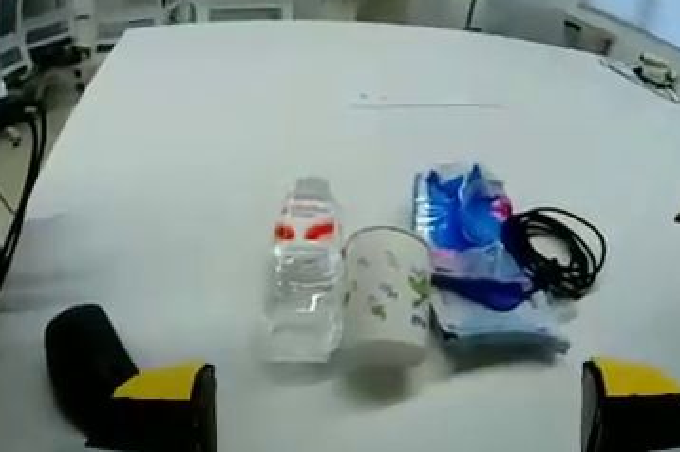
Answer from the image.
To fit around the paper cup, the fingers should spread 0.054 metres.
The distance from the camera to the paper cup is 0.238 metres.
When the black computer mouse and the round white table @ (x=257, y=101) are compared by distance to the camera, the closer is the black computer mouse.
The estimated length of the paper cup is 0.091 metres.
